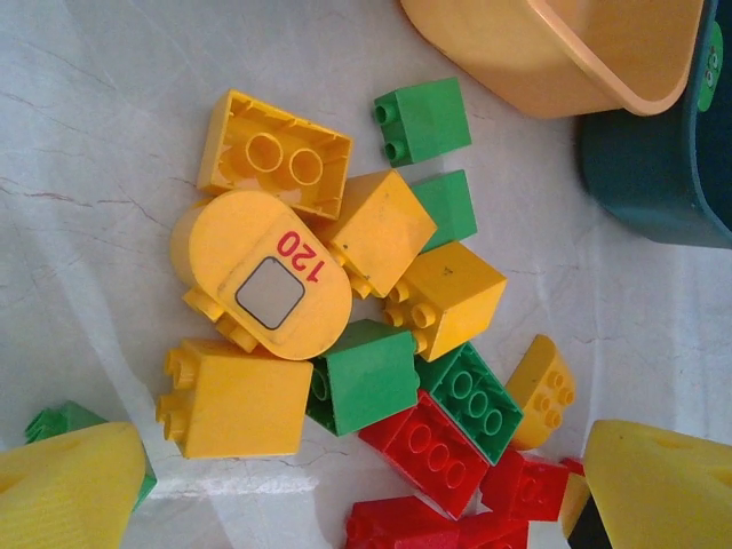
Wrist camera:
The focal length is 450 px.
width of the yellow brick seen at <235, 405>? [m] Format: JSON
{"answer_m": 0.044}
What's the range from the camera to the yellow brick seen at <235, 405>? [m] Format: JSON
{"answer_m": 0.140}
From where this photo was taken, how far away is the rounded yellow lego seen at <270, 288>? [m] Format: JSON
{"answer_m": 0.144}
